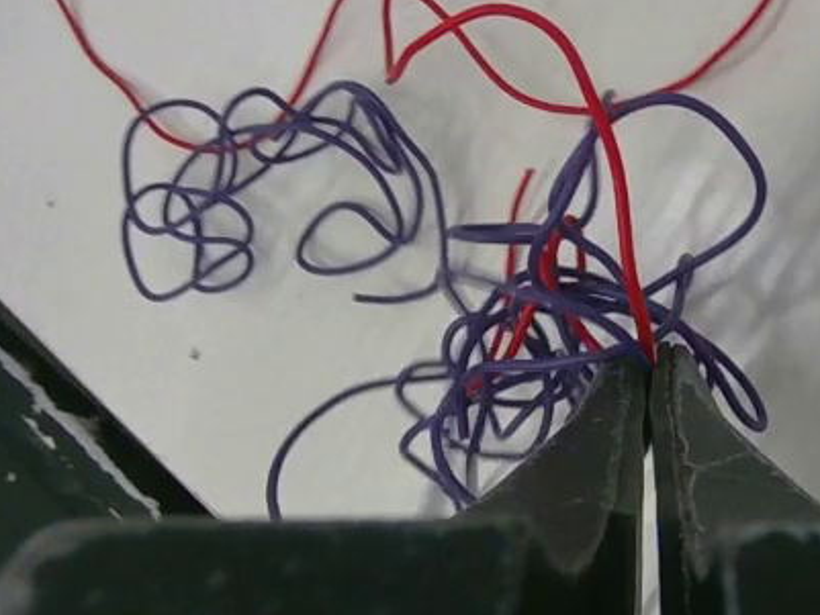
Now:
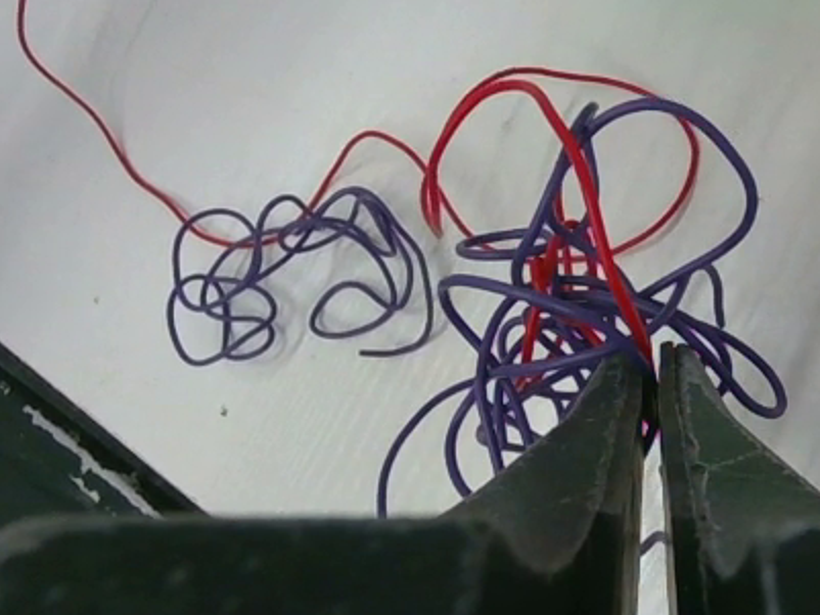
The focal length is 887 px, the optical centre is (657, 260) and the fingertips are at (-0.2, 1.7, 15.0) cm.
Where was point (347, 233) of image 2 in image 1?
[339, 142]
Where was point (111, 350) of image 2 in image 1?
[67, 266]
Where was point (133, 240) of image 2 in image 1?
[92, 131]
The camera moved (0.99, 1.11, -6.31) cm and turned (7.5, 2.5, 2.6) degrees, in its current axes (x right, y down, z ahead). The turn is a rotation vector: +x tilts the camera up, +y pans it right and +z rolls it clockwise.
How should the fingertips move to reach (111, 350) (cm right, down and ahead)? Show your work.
Match in image 1: (67, 266)
Lens distortion: small
Corrected for the turn = (67, 266) rotated by (-7.5, -2.5, -2.6) degrees = (6, 414)
Shift in x = 6 - 111 = -105 px
Pixels from centre = 6 - 657 = -651 px
Depth = (focal length · move right - pixels from centre · move ahead) / shift = (887 · 0.99 - (-651) · (-6.31)) / (-105) = (878.13 - 4107.81) / (-105) = -3229.68 / (-105) = 30.8 cm
Right of the camera ≈ -19.2 cm
Down from the camera ≈ 3.1 cm
Offset = (right, down, depth) - fingertips = (-19.2, 3.1, 30.8) - (-0.2, 1.7, 15.0) = (-19.0, 1.4, 15.8) cm
If I closed now, would that point be between the fingertips? no
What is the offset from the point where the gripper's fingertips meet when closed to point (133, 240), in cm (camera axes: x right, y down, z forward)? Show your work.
Match in image 1: (92, 131)
Lens distortion: small
Corrected for the turn = (92, 131) rotated by (-7.5, -2.5, -2.6) degrees = (38, 273)
Shift in x = 38 - 133 = -95 px
Pixels from centre = 38 - 657 = -619 px
Depth = (focal length · move right - pixels from centre · move ahead) / shift = (887 · 0.99 - (-619) · (-6.31)) / (-95) = (878.13 - 3905.89) / (-95) = -3027.76 / (-95) = 31.9 cm
Right of the camera ≈ -19.0 cm
Down from the camera ≈ -0.8 cm
Offset = (right, down, depth) - fingertips = (-19.0, -0.8, 31.9) - (-0.2, 1.7, 15.0) = (-18.8, -2.5, 16.9) cm
If I closed now, would that point be between the fingertips? no
